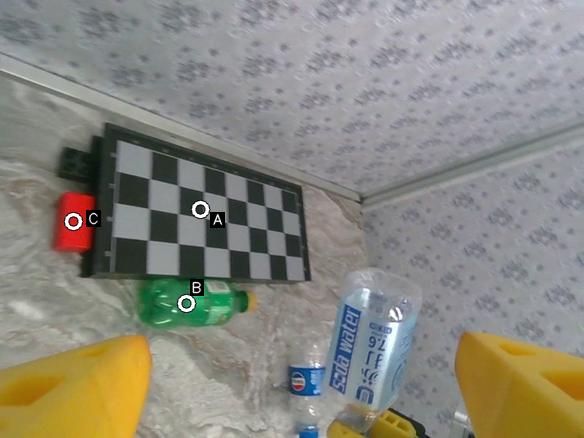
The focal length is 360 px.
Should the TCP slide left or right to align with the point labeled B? Left.
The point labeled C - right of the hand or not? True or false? False.
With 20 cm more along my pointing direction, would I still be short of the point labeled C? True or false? True.
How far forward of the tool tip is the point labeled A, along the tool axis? 38.2 cm.
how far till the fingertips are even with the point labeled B 27.1 cm.
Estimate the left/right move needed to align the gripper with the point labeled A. 13.9 cm to the left.
